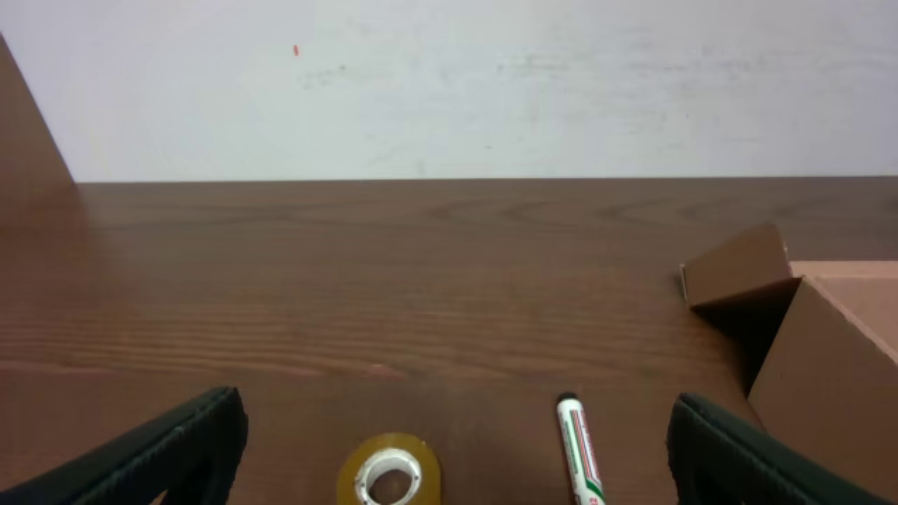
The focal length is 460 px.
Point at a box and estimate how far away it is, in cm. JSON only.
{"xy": [824, 387], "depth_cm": 22.8}
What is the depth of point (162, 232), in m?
0.510
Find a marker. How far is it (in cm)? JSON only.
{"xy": [571, 420], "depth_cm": 26.9}
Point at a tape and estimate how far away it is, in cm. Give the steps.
Position in the image: (394, 450)
Opposite edges: (341, 469), (439, 469)
Apparent span = 439 − 341 = 98 px
Physical span ≈ 5.3 cm
Distance from the camera = focal length × physical span / apparent span = 460 × 5.3 / 98 = 24.9 cm
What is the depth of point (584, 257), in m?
0.448
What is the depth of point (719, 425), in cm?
7.8
